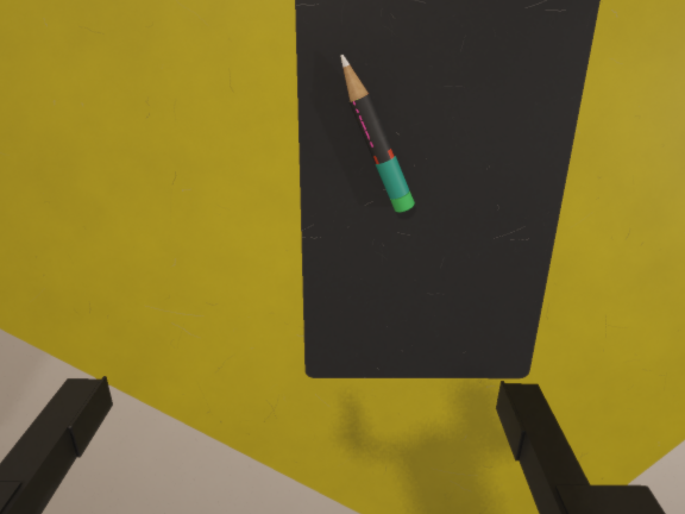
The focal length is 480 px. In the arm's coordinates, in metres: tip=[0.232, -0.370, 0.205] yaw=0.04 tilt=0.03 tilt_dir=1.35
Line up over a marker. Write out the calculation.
Marker: pixel (377, 140)
Spot straight below the gripper: (331, 164)
Error right in the image ≈ 0.033 m
Error up in the image ≈ 0.021 m
Image right, in the arm's axes = (cos(yaw), sin(yaw)) = (cos(0.04), sin(0.04)) = (0.999, 0.040)
Image up, in the arm's axes = (-sin(yaw), cos(yaw)) = (-0.040, 0.999)
Move = error right · image right + error up · image up = 0.033 · (0.999, 0.040) + 0.021 · (-0.040, 0.999) = (0.032, 0.022) m
New position = tip + move = (0.232, -0.370) + (0.032, 0.022) = (0.264, -0.348) m
Distance to move = √(0.032² + 0.022²) = 0.039 m
Lined up before the move (within 0.02 m)? 0.039 ≥ 0.02, so no
